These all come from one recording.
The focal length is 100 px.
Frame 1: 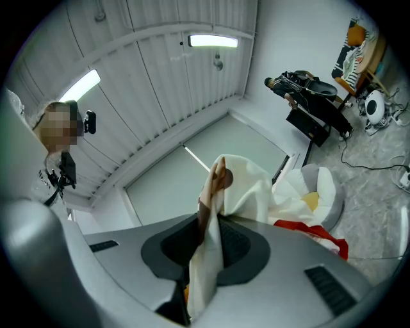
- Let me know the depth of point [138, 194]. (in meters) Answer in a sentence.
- It's 2.07 m away.
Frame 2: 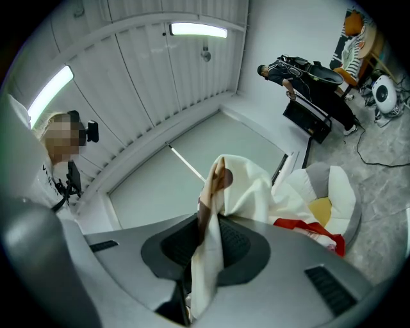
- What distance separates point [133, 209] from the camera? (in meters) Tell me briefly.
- About 1.63 m from the camera.
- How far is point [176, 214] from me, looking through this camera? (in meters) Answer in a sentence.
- Point [176, 214] sits about 1.60 m away.
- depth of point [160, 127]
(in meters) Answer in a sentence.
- Its depth is about 2.16 m.
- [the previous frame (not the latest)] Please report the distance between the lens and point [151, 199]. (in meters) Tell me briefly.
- 2.02 m.
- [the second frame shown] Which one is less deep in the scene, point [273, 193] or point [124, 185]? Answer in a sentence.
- Point [273, 193] is closest.
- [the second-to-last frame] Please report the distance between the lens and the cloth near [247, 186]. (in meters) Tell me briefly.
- 0.11 m.
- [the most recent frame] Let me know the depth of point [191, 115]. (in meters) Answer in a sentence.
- I'd say 2.39 m.
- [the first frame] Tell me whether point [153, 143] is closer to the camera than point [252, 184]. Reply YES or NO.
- NO
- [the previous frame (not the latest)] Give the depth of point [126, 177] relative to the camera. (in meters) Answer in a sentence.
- Point [126, 177] sits about 2.08 m away.
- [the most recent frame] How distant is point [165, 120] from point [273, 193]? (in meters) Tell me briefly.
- Approximately 2.92 m.
